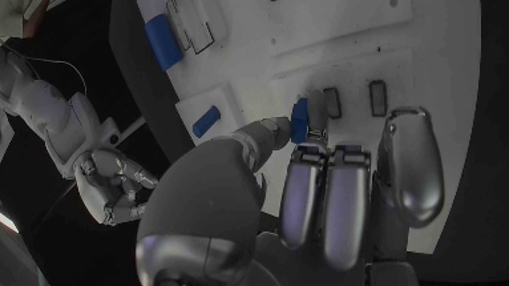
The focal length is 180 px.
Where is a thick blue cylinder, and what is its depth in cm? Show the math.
Pixel: (160, 33)
Opposite edges: (153, 17), (172, 64)
Size in the image = sqrt((172 - 153)^2 + (64 - 17)^2) = 51 px
Physical size ≈ 5.7 cm
Depth = focal length * physical size / size in the image = 180 * 5.7 / 51 = 20.1 cm
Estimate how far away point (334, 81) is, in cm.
12.7
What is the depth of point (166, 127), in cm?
41.2
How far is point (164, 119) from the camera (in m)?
0.398
